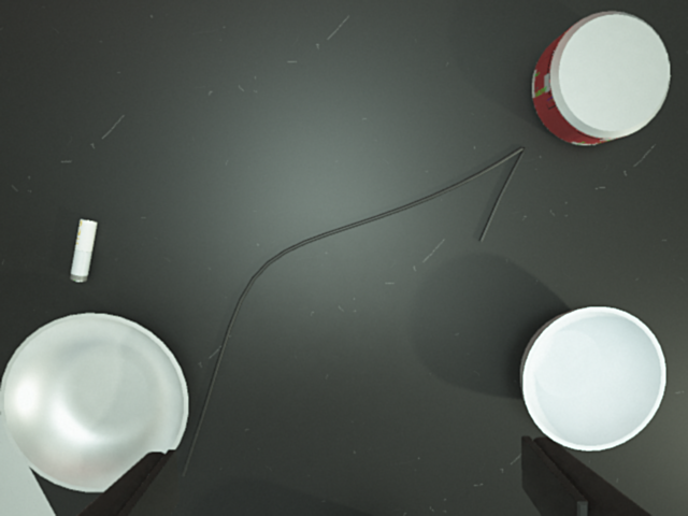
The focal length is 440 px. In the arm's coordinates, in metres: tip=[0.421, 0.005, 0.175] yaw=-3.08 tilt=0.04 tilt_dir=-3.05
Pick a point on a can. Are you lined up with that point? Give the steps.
Can: at (601, 79)
Where the gripper would land: (332, 311)
Gap right in the image ≈ 0.187 m
Gap up in the image ≈ 0.159 m
Image right, in the arm's axes = (cos(yaw), sin(yaw)) = (cos(-3.08), sin(-3.08)) = (-0.998, -0.062)
Image up, in the arm's axes = (-sin(yaw), cos(yaw)) = (0.062, -0.998)
Move = gap right · image right + gap up · image up = 0.187 · (-0.998, -0.062) + 0.159 · (0.062, -0.998) = (-0.177, -0.170) m
Target = tip + move = (0.421, 0.005) + (-0.177, -0.170) = (0.244, -0.165) m
Distance to move = √((-0.177)² + (-0.170)²) = 0.245 m
Lined up (within 0.02 m)? 0.245 ≥ 0.02, so no
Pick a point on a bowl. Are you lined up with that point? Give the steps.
Bowl: at (91, 400)
Where the gripper would land: (332, 311)
Gap right in the image ≈ -0.182 m
Gap up in the image ≈ -0.059 m
Image right, in the arm's axes = (cos(yaw), sin(yaw)) = (cos(-3.08), sin(-3.08)) = (-0.998, -0.062)
Image up, in the arm's axes = (-sin(yaw), cos(yaw)) = (0.062, -0.998)
Move = gap right · image right + gap up · image up = -0.182 · (-0.998, -0.062) + (-0.059) · (0.062, -0.998) = (0.178, 0.070) m
Target = tip + move = (0.421, 0.005) + (0.178, 0.070) = (0.599, 0.075) m
Distance to move = √(0.178² + 0.070²) = 0.191 m
Lined up (within 0.02 m)? 0.191 ≥ 0.02, so no
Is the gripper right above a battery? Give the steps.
Battery: at (83, 251)
Where the gripper would land: (332, 311)
Gap right in the image ≈ -0.176 m
Gap up in the image ≈ 0.053 m
Image right, in the arm's axes = (cos(yaw), sin(yaw)) = (cos(-3.08), sin(-3.08)) = (-0.998, -0.062)
Image up, in the arm's axes = (-sin(yaw), cos(yaw)) = (0.062, -0.998)
Move = gap right · image right + gap up · image up = -0.176 · (-0.998, -0.062) + 0.053 · (0.062, -0.998) = (0.179, -0.042) m
Target = tip + move = (0.421, 0.005) + (0.179, -0.042) = (0.600, -0.037) m
Distance to move = √(0.179² + (-0.042)²) = 0.184 m
Lined up (within 0.02 m)? 0.184 ≥ 0.02, so no
